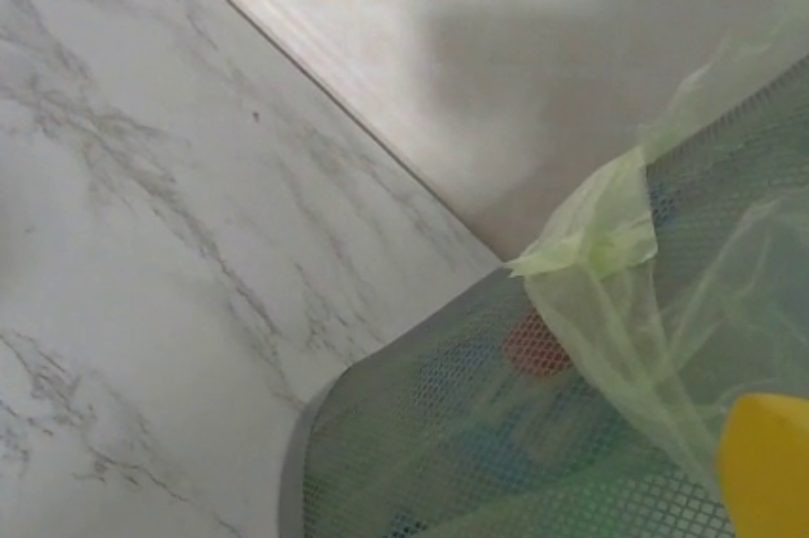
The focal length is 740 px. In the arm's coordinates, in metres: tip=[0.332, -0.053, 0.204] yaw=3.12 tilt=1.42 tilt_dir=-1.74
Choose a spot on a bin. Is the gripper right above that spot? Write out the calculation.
Bin: at (494, 523)
Where the gripper would land: below the image
Gap right in the image ≈ 0.148 m
Gap up in the image ≈ 0.061 m
Image right, in the arm's axes = (cos(yaw), sin(yaw)) = (cos(3.12), sin(3.12)) = (-1.000, 0.022)
Image up, in the arm's axes = (-sin(yaw), cos(yaw)) = (-0.022, -1.000)
Move = gap right × image right + gap up × image up = 0.148 × (-1.000, 0.022) + 0.061 × (-0.022, -1.000) = (-0.149, -0.058) m
Goal = tip + move = (0.332, -0.053) + (-0.149, -0.058) = (0.183, -0.111) m
Length of the move = √((-0.149)² + (-0.058)²) = 0.160 m
Lined up (within 0.02 m)? 0.160 ≥ 0.02, so no
